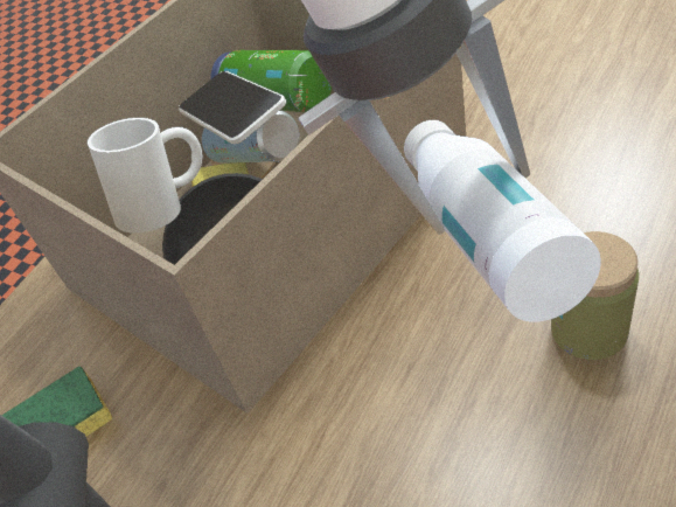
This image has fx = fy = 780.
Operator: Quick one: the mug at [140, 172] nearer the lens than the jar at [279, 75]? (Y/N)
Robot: Y.
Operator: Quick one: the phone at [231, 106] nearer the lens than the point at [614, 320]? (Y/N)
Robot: N.
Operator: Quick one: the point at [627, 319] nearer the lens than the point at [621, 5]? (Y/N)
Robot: Y.
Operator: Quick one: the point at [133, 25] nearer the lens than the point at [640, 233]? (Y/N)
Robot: N.
